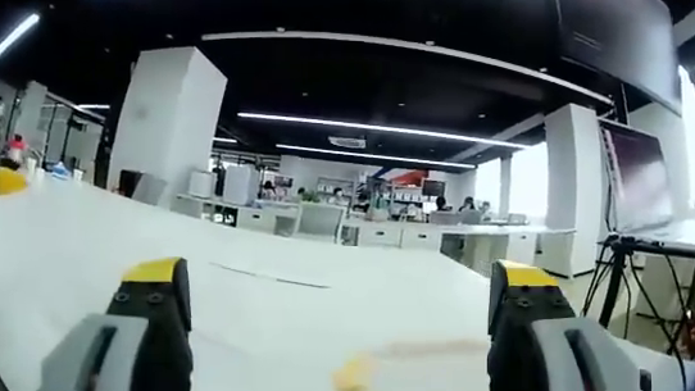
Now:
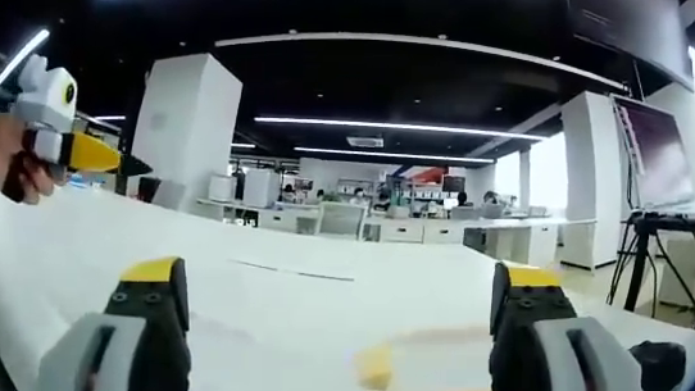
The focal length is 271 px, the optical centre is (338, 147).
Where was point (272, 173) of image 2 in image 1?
[253, 170]
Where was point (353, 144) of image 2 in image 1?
[335, 143]
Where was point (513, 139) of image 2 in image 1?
[495, 146]
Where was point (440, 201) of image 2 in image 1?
[419, 205]
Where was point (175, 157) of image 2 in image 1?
[157, 150]
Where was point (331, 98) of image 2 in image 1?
[316, 97]
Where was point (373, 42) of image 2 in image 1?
[361, 44]
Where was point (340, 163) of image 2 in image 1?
[321, 162]
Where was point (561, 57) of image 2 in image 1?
[548, 68]
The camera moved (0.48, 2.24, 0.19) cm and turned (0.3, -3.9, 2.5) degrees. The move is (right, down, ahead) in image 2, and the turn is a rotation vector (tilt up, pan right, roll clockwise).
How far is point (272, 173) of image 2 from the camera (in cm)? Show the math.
Match in image 1: (253, 170)
Lens distortion: small
With the camera's turn undone = (253, 170) rotated by (-0.3, 3.9, -2.5) degrees = (274, 174)
Shift in x = 274 - 272 = 2 px, too small to triangulate
Depth by eye ≈ 276.1 cm
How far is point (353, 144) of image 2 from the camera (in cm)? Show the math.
Match in image 1: (335, 143)
Lens distortion: small
With the camera's turn undone = (335, 143) rotated by (-0.3, 3.9, -2.5) degrees = (353, 144)
Shift in x = 353 - 353 = 0 px, too small to triangulate
Depth by eye ≈ 512.1 cm
